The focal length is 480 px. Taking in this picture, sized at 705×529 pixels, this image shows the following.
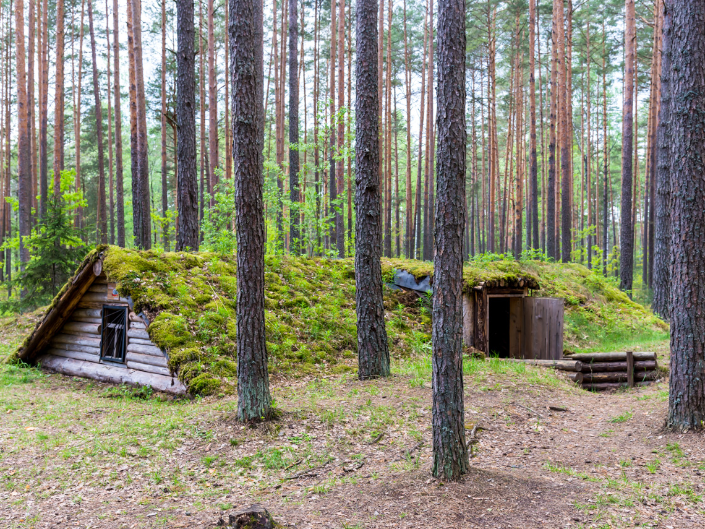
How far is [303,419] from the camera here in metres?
6.25

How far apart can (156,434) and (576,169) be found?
40.4 m

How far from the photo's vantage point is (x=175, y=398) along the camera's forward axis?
8.05 metres

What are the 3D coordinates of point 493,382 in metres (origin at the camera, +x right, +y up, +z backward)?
(2.31, -1.92, -7.87)

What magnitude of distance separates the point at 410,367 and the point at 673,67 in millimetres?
5996

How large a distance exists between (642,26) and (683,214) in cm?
2437

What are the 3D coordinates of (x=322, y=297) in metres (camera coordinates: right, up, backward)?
(-0.70, -0.76, -11.20)

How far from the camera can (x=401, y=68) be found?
27.9 meters

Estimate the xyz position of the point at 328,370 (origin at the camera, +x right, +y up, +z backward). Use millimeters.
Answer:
(-453, -1976, -8962)

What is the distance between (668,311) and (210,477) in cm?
1495

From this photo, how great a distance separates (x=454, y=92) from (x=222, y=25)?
24.0m

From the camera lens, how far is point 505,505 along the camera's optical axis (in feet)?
12.4

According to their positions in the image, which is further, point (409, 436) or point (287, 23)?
point (287, 23)

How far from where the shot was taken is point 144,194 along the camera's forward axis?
14.1m

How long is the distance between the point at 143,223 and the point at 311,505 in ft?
39.2

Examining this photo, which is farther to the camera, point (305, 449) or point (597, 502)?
point (305, 449)

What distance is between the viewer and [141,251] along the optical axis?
9.92 metres

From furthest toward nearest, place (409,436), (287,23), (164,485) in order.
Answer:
(287,23) > (409,436) > (164,485)

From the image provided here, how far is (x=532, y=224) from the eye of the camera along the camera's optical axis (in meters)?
21.5

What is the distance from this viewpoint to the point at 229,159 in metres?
24.1

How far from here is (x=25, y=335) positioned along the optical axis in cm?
1307

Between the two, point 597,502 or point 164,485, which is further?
point 164,485

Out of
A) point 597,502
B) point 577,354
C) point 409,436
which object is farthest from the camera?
point 577,354
